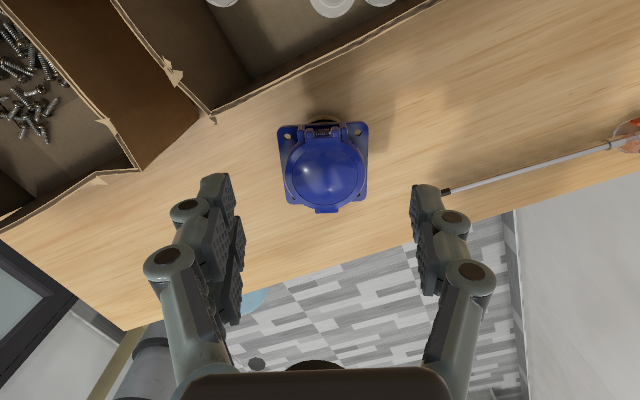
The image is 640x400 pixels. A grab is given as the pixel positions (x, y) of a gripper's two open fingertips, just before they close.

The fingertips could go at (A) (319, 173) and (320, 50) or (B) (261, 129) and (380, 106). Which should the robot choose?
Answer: B

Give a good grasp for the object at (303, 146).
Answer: [[267, 159], [381, 155]]

